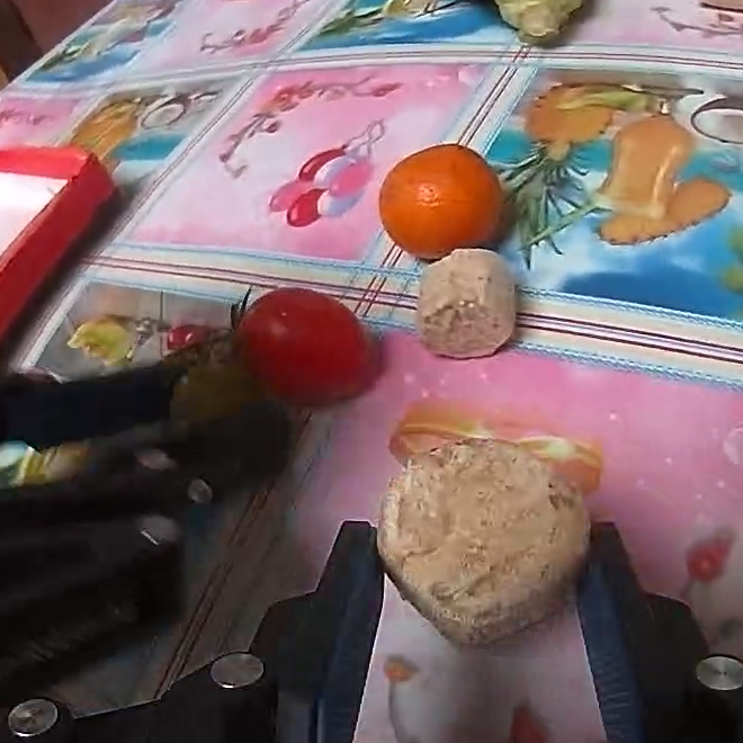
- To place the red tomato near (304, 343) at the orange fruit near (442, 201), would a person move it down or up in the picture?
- Up.
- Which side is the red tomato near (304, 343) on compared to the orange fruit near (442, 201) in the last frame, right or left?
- Left.
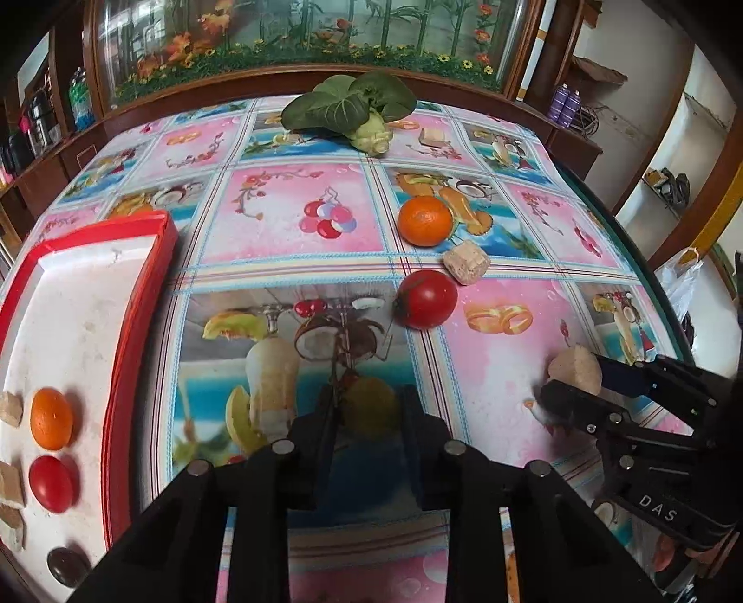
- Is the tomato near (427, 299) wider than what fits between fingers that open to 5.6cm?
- No.
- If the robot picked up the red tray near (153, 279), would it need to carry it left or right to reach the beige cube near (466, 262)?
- Right.
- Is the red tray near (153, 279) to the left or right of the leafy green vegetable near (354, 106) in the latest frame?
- Left.
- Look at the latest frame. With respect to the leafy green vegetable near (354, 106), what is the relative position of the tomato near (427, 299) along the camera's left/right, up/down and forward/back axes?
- Right: 4.1cm, then down: 19.6cm, then back: 8.9cm.
